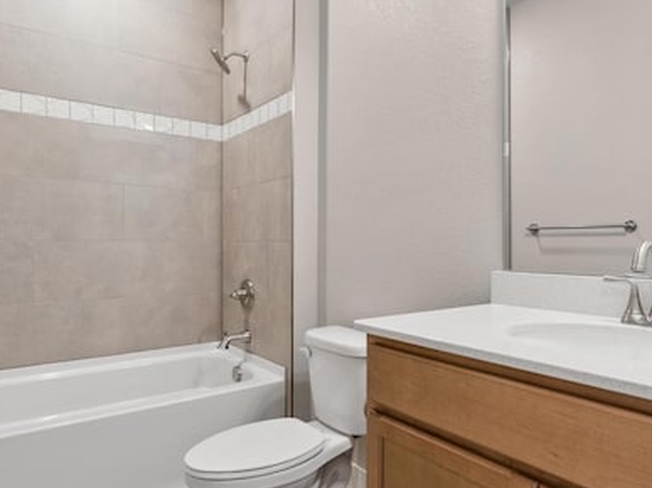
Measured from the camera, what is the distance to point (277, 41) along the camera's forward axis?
2.34m

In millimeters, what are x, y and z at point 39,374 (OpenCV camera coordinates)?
(-1276, 591, 2214)

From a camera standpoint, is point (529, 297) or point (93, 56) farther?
point (93, 56)

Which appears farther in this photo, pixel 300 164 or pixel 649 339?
pixel 300 164

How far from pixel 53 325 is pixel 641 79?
2454 millimetres

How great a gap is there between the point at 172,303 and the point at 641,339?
86.1 inches

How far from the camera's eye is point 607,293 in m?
1.21

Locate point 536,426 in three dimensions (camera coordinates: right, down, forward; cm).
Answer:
(35, 31, 77)

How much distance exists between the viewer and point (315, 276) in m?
2.25

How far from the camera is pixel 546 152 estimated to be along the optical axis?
1.40 m

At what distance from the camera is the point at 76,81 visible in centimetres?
238

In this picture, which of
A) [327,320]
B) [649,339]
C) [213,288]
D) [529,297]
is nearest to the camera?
[649,339]

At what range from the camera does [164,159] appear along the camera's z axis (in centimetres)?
260

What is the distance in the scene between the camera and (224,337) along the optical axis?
2.63m

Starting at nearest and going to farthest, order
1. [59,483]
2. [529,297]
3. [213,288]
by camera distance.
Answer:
[529,297]
[59,483]
[213,288]

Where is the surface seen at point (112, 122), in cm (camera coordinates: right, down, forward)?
(-104, -59, 246)

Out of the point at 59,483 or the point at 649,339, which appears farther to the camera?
the point at 59,483

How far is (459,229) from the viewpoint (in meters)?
1.62

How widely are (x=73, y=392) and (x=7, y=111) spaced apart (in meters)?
1.28

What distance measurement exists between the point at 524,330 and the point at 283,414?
139 cm

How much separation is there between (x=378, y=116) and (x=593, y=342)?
119 cm

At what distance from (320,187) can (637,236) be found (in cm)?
137

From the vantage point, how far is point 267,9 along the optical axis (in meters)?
2.41
